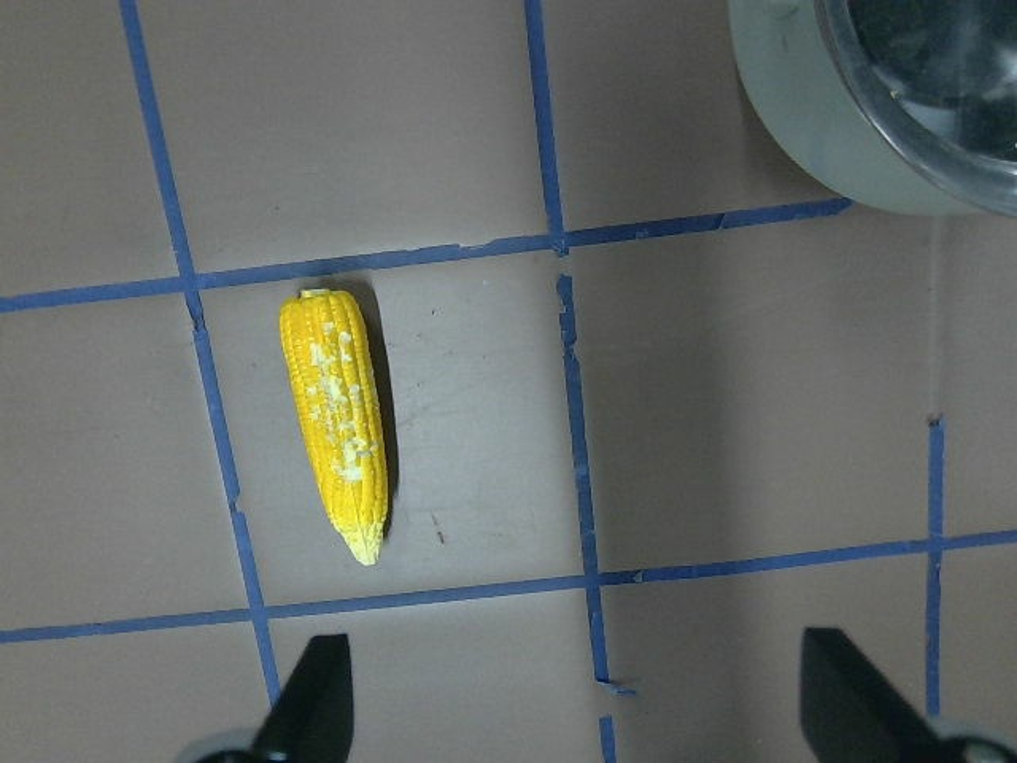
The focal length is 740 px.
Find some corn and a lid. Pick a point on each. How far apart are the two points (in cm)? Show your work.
Corn: pixel (323, 334), depth: about 43.2 cm
Lid: pixel (927, 67), depth: about 40.2 cm
Gap across the image: about 36.7 cm
Depth gap = 43.2 - 40.2 = 3.0 cm
Distance = sqrt(gap across the image^2 + depth gap^2) = sqrt(36.7^2 + 3.0^2) = 36.8 cm
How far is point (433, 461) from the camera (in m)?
0.499
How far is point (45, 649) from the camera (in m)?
0.535
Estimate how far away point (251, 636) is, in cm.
53.2
